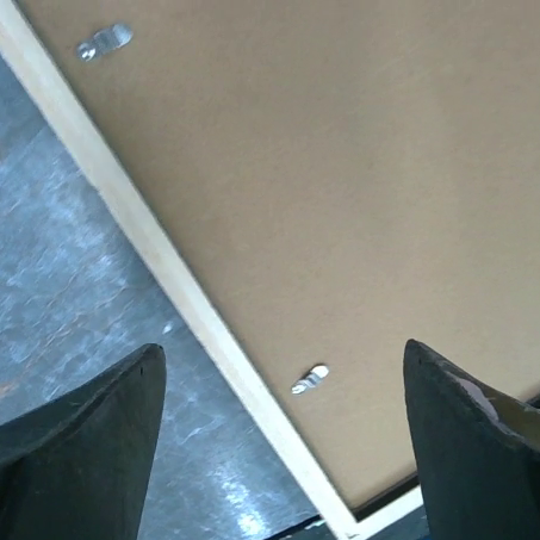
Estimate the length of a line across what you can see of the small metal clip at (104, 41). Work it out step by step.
True span ~ 2.4 cm
Endpoints: (77, 53), (130, 30)
Apparent span = sqrt((130 - 77)**2 + (53 - 30)**2) = 58 px
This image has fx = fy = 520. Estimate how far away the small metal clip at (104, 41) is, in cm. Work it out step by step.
Distance = focal length * true span / apparent span = 520 * 2.4 / 58 = 21.5 cm
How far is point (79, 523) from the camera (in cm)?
8.6
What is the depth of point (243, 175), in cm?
24.6
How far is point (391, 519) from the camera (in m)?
0.338
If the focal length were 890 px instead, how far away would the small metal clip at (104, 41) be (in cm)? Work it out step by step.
Distance = focal length * true span / apparent span = 890 * 2.4 / 58 = 36.8 cm
